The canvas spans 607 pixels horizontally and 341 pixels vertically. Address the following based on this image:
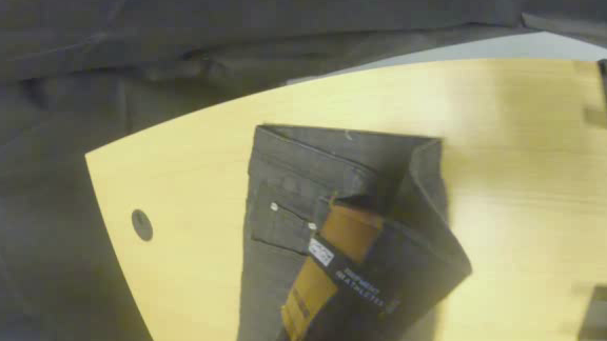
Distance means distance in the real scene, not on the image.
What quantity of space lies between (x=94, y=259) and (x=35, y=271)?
12.6 cm

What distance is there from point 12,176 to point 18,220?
0.093 metres

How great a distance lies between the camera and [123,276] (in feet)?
1.874

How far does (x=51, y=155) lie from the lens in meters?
0.489

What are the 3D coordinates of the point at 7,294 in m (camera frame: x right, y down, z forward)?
(-0.539, 0.214, 0.400)

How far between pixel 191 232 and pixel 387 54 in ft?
2.580

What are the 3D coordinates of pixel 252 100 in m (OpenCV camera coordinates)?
(-0.042, -0.069, 0.280)

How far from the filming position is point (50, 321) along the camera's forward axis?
44.7 cm

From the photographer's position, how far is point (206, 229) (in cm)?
34.7

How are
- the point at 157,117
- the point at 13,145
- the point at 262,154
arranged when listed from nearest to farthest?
the point at 262,154 < the point at 13,145 < the point at 157,117

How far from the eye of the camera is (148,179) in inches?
15.64

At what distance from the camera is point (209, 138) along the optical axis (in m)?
0.318

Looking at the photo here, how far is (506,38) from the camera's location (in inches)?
30.79

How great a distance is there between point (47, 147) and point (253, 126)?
455 millimetres

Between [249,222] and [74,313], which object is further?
[74,313]

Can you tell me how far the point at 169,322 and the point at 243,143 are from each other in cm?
39.0

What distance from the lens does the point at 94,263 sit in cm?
53.7

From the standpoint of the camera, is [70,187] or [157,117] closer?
[70,187]

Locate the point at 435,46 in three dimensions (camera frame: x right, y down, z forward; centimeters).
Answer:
(37.3, -42.1, 86.6)

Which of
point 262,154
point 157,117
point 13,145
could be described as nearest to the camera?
point 262,154

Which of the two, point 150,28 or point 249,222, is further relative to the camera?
point 150,28

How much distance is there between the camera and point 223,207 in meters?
0.324

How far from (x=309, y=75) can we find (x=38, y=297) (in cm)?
89.7
